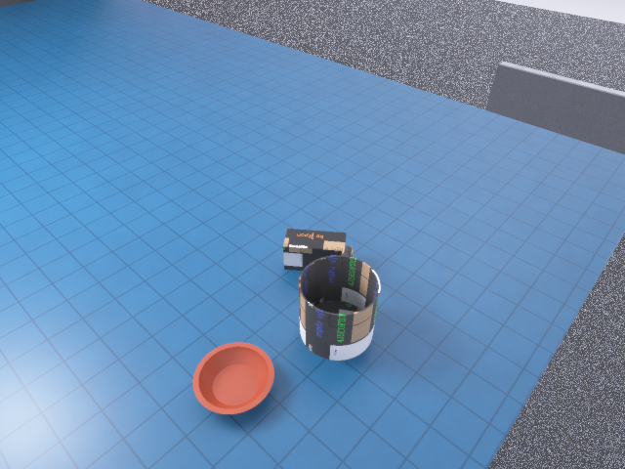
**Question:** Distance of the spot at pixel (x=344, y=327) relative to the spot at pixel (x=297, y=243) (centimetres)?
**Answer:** 13

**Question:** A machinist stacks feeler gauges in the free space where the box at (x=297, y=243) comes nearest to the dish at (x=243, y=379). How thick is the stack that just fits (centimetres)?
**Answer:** 11

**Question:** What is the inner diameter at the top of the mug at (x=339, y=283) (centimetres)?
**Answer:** 7

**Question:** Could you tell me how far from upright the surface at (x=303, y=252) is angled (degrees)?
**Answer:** 2

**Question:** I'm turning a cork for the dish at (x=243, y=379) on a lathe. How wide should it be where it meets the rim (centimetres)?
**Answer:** 6

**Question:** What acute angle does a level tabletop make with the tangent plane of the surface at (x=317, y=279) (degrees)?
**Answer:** 90

